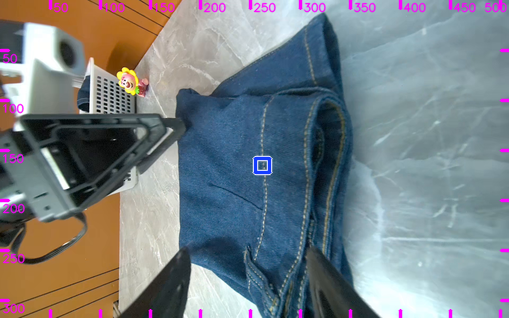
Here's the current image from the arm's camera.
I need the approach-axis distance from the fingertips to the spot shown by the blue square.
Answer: 6 centimeters
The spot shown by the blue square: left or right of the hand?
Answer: Right
